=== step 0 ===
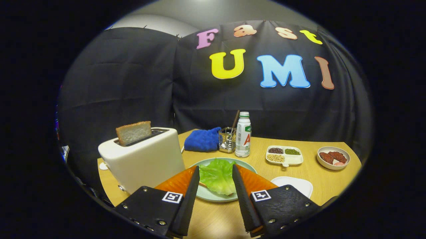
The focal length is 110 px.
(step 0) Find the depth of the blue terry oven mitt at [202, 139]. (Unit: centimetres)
Depth: 51.8cm.
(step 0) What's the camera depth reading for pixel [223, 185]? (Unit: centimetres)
About 22.4cm from the camera.
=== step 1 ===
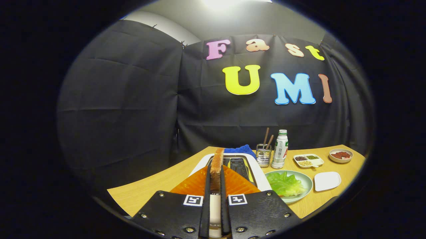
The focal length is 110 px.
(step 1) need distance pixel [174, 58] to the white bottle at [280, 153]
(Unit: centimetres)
Estimated: 120.7cm.
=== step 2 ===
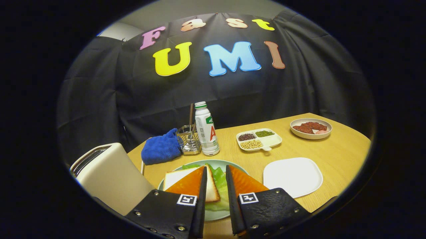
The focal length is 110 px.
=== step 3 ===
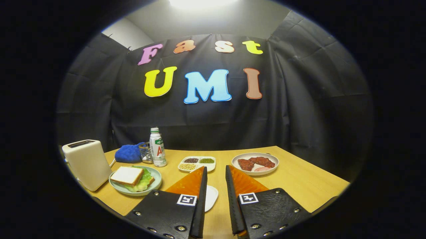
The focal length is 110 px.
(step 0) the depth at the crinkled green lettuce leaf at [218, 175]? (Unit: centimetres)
I'd say 26.5cm.
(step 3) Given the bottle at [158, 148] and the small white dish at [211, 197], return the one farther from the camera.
Looks like the bottle.
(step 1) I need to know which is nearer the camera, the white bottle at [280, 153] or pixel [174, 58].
The white bottle at [280, 153] is closest.
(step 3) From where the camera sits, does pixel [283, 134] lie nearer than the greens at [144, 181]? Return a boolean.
false
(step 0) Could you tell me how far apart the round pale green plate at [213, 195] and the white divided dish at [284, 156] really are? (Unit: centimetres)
It comes to 31.9cm.
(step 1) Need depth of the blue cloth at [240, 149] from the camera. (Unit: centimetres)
Roughly 55.0cm.
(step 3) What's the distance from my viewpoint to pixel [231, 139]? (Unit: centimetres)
Maybe 76.9cm.
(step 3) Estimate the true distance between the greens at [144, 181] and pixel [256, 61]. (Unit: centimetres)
I get 112.6cm.
